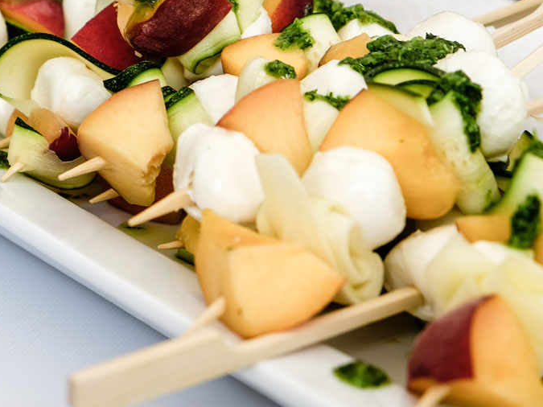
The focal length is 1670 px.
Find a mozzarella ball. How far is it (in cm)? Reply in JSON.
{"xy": [494, 98], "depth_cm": 53.2}
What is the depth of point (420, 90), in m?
0.528
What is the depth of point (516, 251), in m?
0.502
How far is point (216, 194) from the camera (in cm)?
51.7
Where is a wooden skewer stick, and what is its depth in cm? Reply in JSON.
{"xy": [214, 357], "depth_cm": 47.1}
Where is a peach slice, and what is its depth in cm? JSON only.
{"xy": [261, 277], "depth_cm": 49.0}
